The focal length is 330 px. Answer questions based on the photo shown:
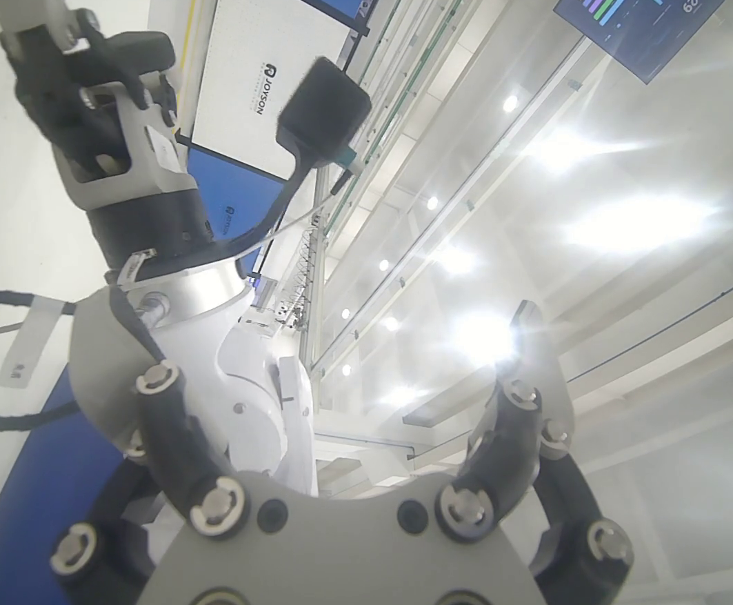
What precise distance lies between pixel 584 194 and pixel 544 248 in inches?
34.86

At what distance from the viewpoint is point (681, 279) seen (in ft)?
13.796

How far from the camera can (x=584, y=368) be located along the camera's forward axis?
5327mm

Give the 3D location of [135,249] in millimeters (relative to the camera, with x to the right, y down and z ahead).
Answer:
(-111, -25, 150)

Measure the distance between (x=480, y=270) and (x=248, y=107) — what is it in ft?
13.440

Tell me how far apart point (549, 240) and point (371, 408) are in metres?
4.764

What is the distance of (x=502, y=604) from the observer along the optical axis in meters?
0.053

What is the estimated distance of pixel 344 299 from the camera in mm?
7336

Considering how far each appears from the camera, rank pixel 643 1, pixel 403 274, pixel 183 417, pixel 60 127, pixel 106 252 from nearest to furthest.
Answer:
pixel 183 417 → pixel 60 127 → pixel 106 252 → pixel 643 1 → pixel 403 274

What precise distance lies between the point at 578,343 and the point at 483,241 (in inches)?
91.56

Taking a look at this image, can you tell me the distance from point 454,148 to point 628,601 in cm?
714.7

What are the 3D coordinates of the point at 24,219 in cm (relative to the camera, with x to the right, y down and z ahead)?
(-31.7, -7.6, 26.9)

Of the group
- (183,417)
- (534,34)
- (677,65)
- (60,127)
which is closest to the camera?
(183,417)

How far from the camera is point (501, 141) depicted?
14.190 feet

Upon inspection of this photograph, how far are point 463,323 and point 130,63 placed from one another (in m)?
5.991

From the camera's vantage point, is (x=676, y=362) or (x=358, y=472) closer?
(x=676, y=362)

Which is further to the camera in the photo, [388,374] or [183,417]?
[388,374]

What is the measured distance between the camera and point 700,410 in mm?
4017

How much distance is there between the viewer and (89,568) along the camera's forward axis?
6.0 centimetres

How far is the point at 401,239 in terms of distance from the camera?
20.123 feet

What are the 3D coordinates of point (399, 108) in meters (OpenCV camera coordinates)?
(0.563, -3.257, 5.409)

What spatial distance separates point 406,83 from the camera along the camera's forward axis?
5.244 meters

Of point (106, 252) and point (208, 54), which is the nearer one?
point (106, 252)
